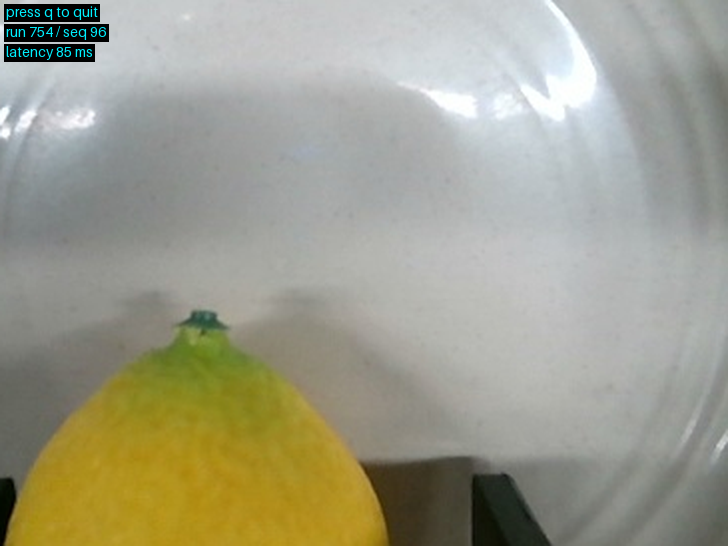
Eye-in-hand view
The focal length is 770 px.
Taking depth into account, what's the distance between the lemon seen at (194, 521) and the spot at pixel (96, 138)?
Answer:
72 mm
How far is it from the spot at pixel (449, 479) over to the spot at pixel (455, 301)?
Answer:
Around 34 mm.
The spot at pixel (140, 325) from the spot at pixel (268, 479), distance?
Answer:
I get 50 mm.
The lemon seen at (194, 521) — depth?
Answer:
I'd say 101 mm.
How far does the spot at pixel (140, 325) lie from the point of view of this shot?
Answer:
That's 144 mm.
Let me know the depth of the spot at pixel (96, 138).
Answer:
I'd say 136 mm.
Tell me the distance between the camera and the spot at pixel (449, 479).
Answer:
It's about 152 mm away.
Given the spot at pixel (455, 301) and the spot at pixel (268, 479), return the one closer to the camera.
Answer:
Closer: the spot at pixel (268, 479)
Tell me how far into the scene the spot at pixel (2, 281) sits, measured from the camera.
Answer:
It's about 141 mm away.
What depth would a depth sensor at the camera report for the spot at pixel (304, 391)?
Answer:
Roughly 148 mm from the viewpoint.
